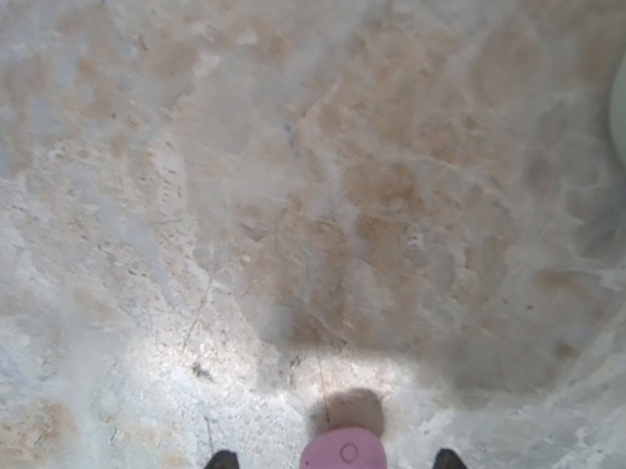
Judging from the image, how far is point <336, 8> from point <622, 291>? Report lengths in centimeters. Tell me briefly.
Estimated: 8.5 cm.
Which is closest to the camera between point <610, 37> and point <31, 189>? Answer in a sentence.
Point <610, 37> is the nearer one.
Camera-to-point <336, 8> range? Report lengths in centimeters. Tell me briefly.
Around 8.4 cm.
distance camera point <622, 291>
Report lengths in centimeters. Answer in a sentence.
Its depth is about 9.5 cm.
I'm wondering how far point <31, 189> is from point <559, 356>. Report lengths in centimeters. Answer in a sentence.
My estimate is 13.0 cm.
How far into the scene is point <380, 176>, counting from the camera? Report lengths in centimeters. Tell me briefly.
Approximately 9.3 cm.
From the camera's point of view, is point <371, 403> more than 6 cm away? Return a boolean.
True
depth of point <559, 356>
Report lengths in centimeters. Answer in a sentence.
It's 10.1 cm away.
